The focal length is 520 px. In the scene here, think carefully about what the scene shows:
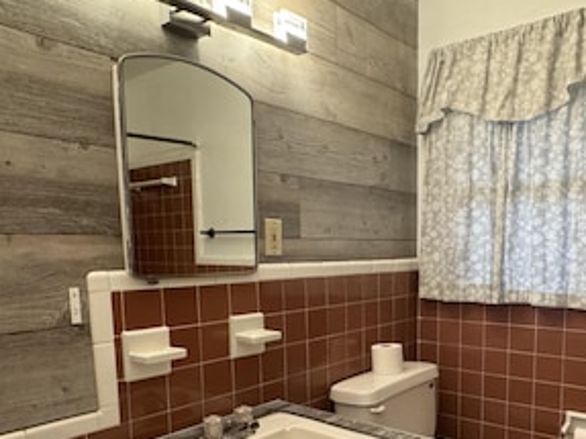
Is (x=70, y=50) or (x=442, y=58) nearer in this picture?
(x=70, y=50)

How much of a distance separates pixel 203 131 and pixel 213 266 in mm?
372

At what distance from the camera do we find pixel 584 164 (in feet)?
5.95

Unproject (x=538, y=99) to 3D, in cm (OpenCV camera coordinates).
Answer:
(91, -43, 192)

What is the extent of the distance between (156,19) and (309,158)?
24.6 inches

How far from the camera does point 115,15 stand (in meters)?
1.39

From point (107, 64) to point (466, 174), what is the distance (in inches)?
54.5

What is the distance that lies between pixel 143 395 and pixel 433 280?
133cm

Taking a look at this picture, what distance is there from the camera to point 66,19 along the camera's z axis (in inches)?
51.7

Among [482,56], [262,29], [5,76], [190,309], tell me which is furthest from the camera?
[482,56]

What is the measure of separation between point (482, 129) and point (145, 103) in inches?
51.3

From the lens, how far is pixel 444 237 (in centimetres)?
216

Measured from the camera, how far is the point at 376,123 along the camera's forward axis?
2.14 m

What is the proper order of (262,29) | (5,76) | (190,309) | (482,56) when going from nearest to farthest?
(5,76) < (190,309) < (262,29) < (482,56)

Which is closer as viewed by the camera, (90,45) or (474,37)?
(90,45)

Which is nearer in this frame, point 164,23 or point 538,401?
point 164,23

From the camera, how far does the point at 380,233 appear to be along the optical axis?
2134 mm

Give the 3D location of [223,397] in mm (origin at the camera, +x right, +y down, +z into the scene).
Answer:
(-199, 535, 1494)

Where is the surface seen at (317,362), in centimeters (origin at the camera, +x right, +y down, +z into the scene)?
(9, 52, 178)

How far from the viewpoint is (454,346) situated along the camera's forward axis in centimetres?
216

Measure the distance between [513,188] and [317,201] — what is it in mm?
781

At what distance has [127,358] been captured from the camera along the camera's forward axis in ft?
4.25

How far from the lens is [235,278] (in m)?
1.57
